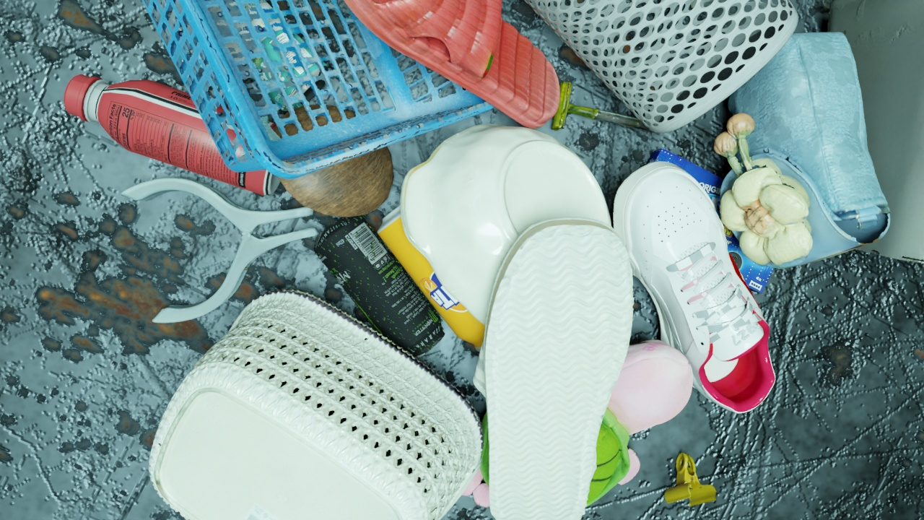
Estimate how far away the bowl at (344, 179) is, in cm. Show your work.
Edges: (286, 189), (391, 157)
Physical size parallel to the image plane ≈ 9.3 cm
Size in pixels = sqrt((391 - 286)^2 + (189 - 157)^2) = 110 px
Focal length ≈ 660 px
Depth = focal length * physical size / size in pixels = 660 * 9.3 / 110 = 55.8 cm
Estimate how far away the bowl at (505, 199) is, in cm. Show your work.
Edges: (434, 271), (578, 156)
Physical size parallel to the image plane ≈ 15.2 cm
Size in pixels = sqrt((578 - 434)^2 + (271 - 156)^2) = 184 px
Depth = focal length * physical size / size in pixels = 660 * 15.2 / 184 = 54.5 cm
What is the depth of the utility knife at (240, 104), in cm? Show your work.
Edges: (196, 106), (287, 106)
Physical size parallel to the image plane ≈ 7.4 cm
Size in pixels = 287 - 196 = 91 px
Depth = focal length * physical size / size in pixels = 660 * 7.4 / 91 = 53.7 cm
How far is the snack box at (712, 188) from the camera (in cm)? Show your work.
Edges: (658, 148), (766, 285)
Physical size parallel to the image plane ≈ 16.3 cm
Size in pixels = sqrt((766 - 658)^2 + (285 - 148)^2) = 174 px
Depth = focal length * physical size / size in pixels = 660 * 16.3 / 174 = 61.8 cm
